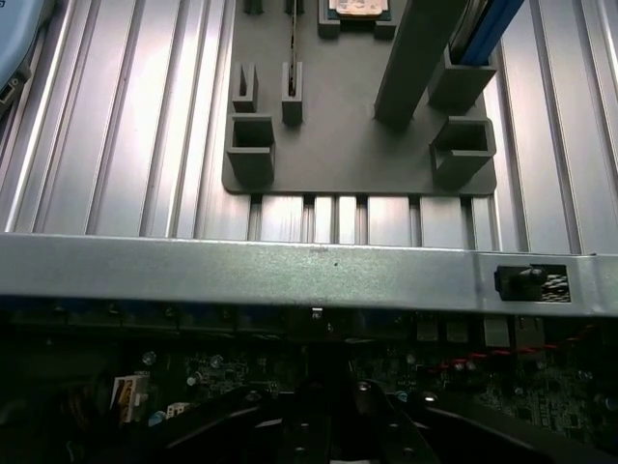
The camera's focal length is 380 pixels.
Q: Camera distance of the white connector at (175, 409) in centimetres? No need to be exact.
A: Approximately 22 centimetres
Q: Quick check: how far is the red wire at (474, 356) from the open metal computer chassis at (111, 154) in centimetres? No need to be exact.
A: Approximately 29 centimetres
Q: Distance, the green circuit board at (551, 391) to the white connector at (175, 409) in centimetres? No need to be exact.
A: Approximately 23 centimetres
